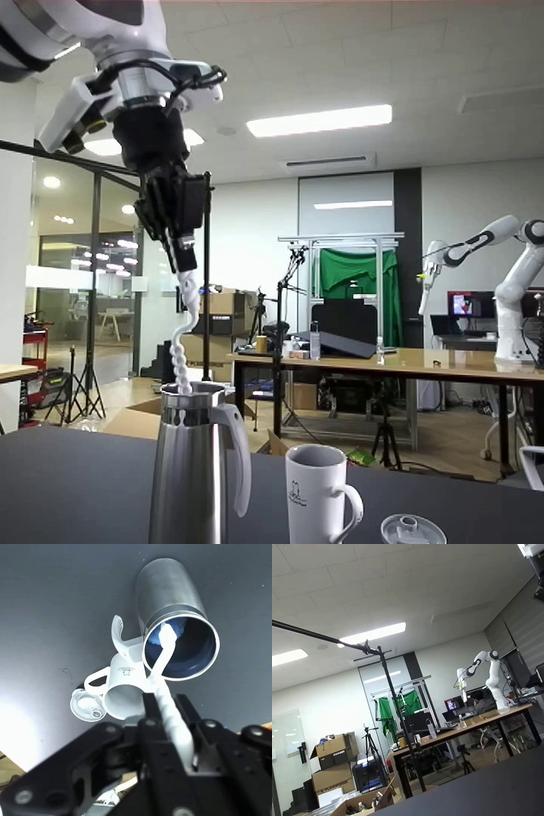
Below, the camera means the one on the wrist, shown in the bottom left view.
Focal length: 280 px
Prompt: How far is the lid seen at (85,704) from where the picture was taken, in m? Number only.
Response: 0.649

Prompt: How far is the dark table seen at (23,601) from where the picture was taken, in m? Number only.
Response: 0.518

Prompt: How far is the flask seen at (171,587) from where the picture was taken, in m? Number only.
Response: 0.377

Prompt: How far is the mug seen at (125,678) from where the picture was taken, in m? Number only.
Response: 0.484

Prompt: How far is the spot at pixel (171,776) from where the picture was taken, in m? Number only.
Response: 0.087

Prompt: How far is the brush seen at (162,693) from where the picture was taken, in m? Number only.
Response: 0.167

